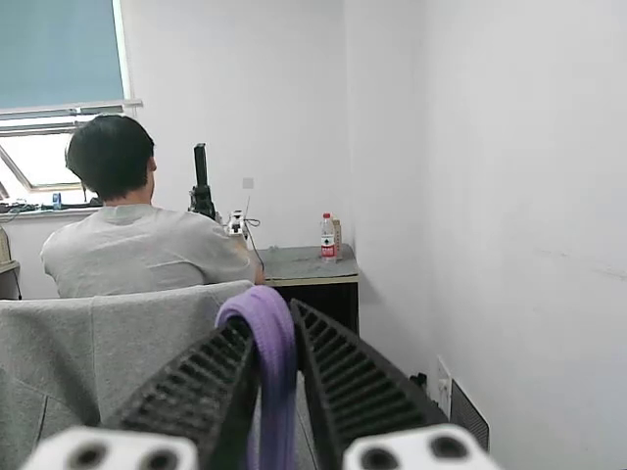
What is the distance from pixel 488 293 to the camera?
117.4 centimetres

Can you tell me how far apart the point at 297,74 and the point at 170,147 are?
27.89 inches

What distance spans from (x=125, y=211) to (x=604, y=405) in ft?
3.305

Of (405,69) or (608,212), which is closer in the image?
(608,212)

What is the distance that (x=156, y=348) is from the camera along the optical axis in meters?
0.703

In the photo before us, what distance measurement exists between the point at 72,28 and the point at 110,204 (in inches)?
61.38

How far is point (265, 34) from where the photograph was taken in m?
2.071

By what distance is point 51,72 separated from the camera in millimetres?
2161

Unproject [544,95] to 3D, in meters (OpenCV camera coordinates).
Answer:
(0.467, -0.267, 0.878)

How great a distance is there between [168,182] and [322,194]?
0.771 metres

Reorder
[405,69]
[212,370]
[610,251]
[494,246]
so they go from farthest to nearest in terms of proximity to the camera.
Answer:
[405,69], [494,246], [610,251], [212,370]

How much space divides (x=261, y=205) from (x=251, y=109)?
0.460m

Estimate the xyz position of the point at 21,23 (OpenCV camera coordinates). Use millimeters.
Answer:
(-1383, -1004, 2132)

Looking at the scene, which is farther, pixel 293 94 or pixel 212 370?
pixel 293 94

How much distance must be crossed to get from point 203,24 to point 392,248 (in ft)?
4.454

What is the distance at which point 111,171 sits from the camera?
1.000 metres

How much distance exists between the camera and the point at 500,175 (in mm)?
1078

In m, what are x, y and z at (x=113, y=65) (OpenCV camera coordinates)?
(-0.934, -0.797, 2.141)

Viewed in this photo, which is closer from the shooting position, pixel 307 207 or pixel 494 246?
pixel 494 246

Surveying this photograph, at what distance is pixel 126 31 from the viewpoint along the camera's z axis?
2.109 metres

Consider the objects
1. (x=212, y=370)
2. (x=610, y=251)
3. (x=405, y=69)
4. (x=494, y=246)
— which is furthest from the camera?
(x=405, y=69)

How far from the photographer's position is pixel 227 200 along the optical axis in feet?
7.154

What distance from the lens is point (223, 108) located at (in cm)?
212.9
